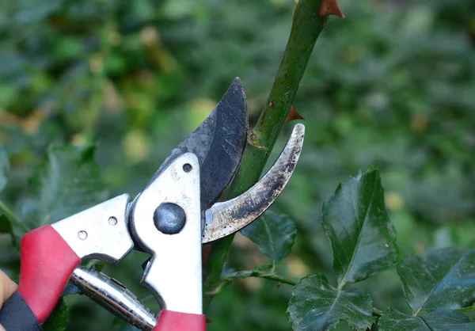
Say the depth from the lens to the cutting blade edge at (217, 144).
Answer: 37.5 centimeters.
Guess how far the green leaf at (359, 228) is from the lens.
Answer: 36.9 centimeters.
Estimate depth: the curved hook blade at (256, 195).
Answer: 35.2 centimeters.
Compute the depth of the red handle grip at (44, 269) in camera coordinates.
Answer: 35.2 centimeters.
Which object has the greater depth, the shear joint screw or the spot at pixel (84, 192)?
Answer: The spot at pixel (84, 192).
